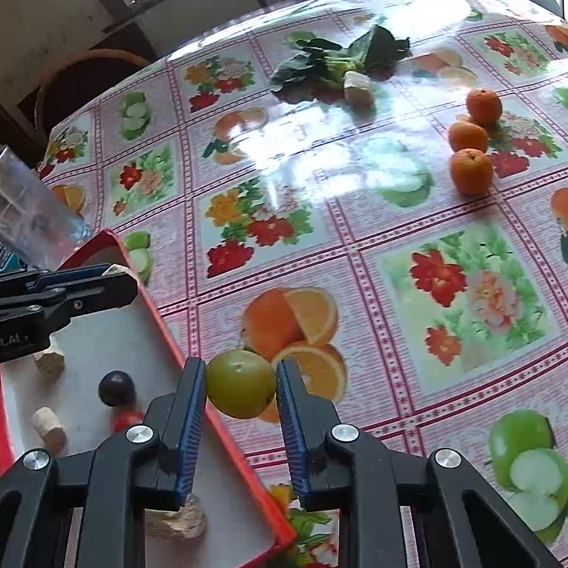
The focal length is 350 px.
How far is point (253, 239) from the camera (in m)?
0.273
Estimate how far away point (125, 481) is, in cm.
6.3
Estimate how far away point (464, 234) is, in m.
0.201
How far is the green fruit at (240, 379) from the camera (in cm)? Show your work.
Real size ≈ 2.5 cm
Endpoints: (240, 349), (240, 419)
Apparent size = 419 - 349 = 70 px
Distance from the camera = focal length · real size / apparent size = 350 · 2.5 / 70 = 12.5 cm
